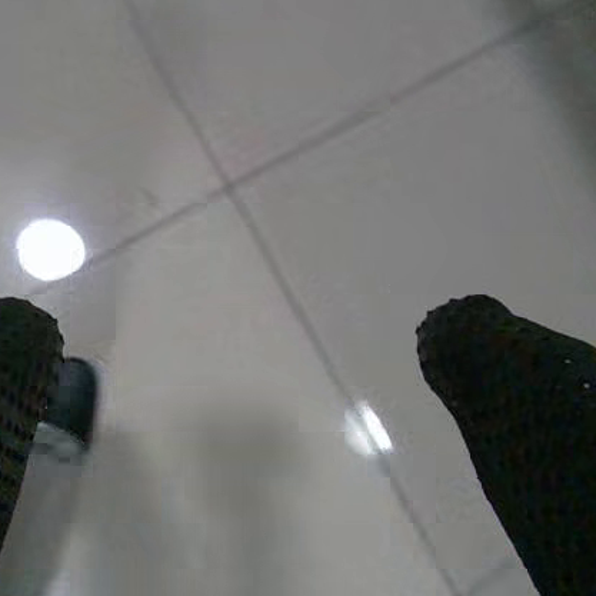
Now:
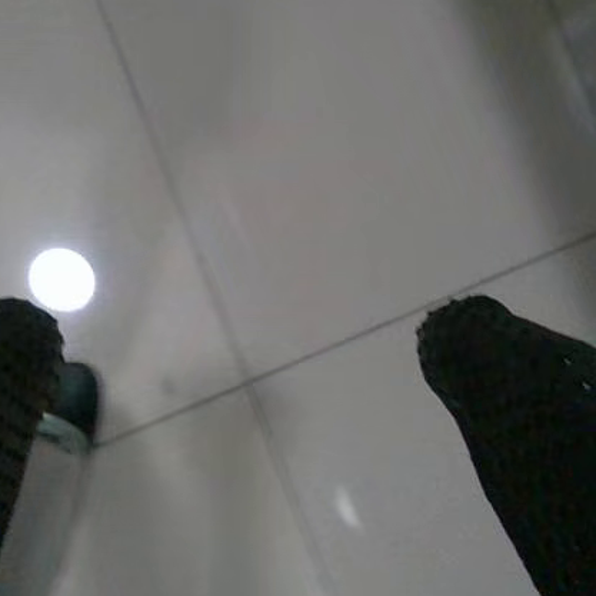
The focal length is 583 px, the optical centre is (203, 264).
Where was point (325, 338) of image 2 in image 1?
[356, 147]
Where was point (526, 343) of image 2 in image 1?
on the gripper
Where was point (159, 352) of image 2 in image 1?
[192, 179]
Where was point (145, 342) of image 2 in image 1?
[176, 171]
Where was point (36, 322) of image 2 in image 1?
on the gripper
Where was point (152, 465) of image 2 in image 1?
[201, 290]
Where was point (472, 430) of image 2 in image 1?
on the gripper
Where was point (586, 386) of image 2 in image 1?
on the gripper
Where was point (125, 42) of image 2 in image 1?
out of view
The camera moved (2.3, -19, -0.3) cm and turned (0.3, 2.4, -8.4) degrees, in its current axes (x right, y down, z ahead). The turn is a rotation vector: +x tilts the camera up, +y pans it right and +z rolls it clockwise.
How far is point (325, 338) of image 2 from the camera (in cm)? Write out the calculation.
In image 1: (356, 147)
Lens distortion: small
Without the rotation = (356, 147) rotated by (-0.3, -2.4, 8.4) degrees = (345, 173)
Disparity in y = 173 - 338 = -165 px
Pixels from centre = 173 - 264 = -91 px
Depth = (focal length · move down - pixels from centre · move ahead) / disparity = (583 · (-19) - (-91) · (-0.3)) / (-165) = (-11077 - 27.3) / (-165) = -11104.3 / (-165) = 67.3 cm
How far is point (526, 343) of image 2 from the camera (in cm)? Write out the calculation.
In image 1: it moves with the camera, so can't triangulate
Depth ≈ 8.2 cm
